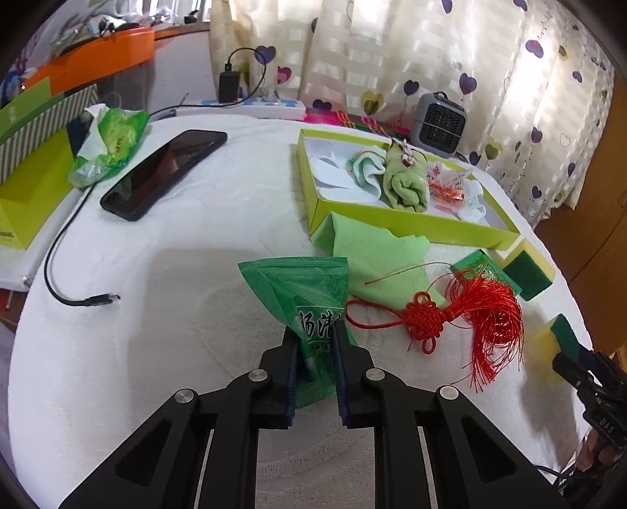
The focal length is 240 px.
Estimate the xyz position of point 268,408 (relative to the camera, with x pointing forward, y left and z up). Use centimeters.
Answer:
(6.2, 1.4, -4.7)

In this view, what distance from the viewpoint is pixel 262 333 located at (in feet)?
0.444

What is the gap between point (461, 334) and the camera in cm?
15.7

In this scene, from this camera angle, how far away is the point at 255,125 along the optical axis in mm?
340

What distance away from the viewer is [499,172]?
2.069 ft

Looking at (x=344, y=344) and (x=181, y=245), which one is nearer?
(x=344, y=344)

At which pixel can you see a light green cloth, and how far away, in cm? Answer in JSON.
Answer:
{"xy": [377, 254], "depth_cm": 17.0}

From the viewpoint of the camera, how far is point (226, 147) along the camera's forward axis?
26.2cm

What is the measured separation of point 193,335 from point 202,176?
168 millimetres

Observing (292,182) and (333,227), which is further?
(292,182)

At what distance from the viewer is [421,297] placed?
0.165 m

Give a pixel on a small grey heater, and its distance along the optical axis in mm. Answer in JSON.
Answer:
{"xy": [441, 125], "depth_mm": 402}

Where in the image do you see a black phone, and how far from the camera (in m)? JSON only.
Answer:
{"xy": [161, 172], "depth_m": 0.204}

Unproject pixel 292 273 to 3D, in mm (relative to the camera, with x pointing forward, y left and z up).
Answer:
(118, 10, -9)

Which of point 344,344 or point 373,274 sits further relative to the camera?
point 373,274

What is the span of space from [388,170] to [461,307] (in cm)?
14.5

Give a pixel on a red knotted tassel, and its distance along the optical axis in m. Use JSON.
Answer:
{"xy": [463, 309], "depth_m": 0.148}

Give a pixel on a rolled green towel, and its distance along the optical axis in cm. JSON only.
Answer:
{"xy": [404, 182], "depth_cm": 20.7}

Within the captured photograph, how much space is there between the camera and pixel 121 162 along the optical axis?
21.4 centimetres

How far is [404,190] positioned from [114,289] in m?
0.258

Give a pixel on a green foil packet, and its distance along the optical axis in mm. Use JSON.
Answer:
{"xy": [302, 290], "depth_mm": 114}

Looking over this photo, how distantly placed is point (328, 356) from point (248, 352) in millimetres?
49

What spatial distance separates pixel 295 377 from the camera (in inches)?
3.05
